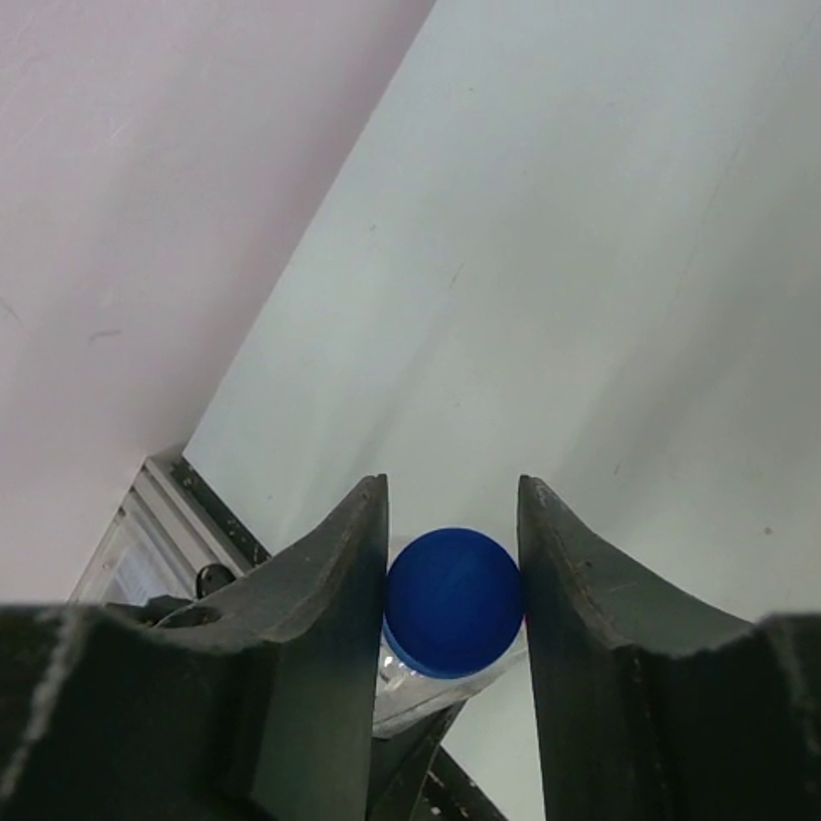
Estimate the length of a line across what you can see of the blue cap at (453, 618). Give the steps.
Actual size ≈ 2.9 cm
Edges: (453, 529), (453, 678)
Size in pixels = 678 - 529 = 149 px
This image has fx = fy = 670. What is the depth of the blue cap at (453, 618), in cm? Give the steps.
Depth = focal length * actual size / size in pixels = 670 * 2.9 / 149 = 13.0 cm
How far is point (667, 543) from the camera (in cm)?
43.1
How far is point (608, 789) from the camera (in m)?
0.071
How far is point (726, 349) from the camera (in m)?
0.446
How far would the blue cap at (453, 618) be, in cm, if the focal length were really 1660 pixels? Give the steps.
Depth = focal length * actual size / size in pixels = 1660 * 2.9 / 149 = 32.3 cm
